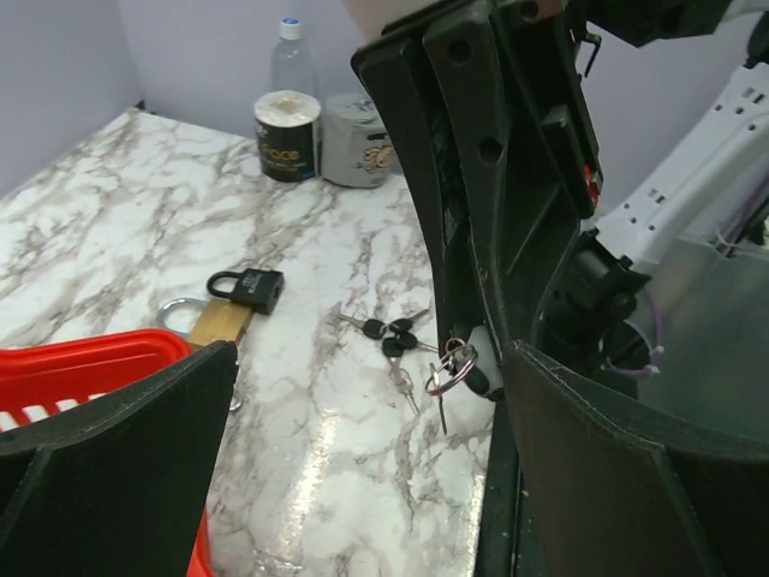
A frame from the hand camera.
Question: what's the forward distance to the black padlock from the fingertips along the tool axis
Use inches. Just the number.
Answer: 11.1

Question: For alignment with the black padlock, is a left correction of the hand required? (yes/no)
Answer: yes

